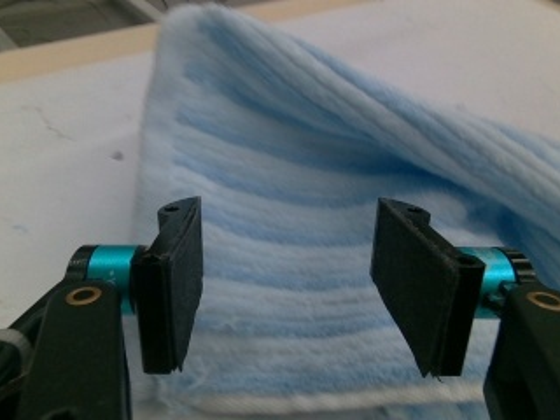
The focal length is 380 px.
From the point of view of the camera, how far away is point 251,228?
0.171 meters

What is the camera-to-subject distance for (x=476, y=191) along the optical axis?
0.198m

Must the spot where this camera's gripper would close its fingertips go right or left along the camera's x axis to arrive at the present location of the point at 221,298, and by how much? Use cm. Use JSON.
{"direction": "left", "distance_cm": 2.3}

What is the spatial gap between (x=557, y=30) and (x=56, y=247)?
0.505m

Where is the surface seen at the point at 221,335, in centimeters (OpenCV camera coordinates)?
(-2.0, 4.2, 12.6)

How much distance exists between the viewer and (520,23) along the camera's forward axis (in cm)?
41.5

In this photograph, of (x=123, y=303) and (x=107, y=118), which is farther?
(x=107, y=118)

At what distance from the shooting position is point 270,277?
158 millimetres

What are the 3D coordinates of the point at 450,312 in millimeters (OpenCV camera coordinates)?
(33, 20, 75)

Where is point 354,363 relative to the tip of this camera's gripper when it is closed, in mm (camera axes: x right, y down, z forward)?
(23, 43, 13)

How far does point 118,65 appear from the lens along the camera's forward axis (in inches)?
9.75

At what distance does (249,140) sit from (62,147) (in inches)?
3.89

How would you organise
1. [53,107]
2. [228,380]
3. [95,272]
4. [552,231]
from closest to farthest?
1. [95,272]
2. [228,380]
3. [552,231]
4. [53,107]

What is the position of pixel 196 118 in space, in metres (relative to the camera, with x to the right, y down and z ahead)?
(-0.041, -0.045, 0.184)

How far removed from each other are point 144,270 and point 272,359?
0.067 metres

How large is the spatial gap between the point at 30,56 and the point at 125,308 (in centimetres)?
24.7

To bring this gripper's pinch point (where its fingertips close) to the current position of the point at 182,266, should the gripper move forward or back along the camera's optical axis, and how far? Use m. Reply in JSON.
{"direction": "back", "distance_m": 0.033}

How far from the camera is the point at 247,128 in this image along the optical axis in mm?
188

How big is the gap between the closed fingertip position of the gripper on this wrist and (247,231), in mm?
57

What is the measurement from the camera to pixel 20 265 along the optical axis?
0.479 feet

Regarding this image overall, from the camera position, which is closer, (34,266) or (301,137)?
(34,266)

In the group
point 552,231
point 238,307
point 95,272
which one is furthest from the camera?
point 552,231

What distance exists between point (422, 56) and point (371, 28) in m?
0.055

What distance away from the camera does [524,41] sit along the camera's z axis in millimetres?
384

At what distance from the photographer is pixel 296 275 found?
0.530 ft

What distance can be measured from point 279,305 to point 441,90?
0.230 m

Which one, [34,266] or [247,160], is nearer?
[34,266]
